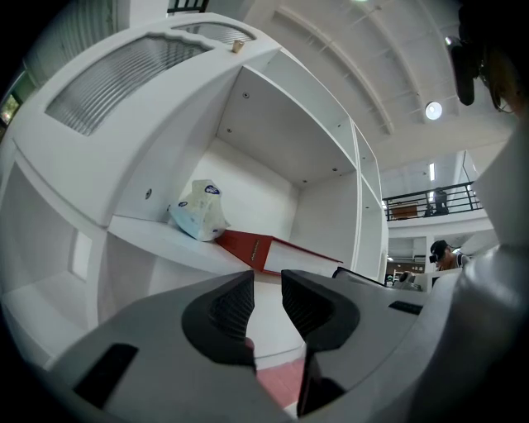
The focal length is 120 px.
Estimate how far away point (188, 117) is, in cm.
12.7
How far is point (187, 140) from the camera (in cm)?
16.5
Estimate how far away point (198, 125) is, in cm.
17.4
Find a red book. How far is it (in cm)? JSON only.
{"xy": [269, 254], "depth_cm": 11.4}
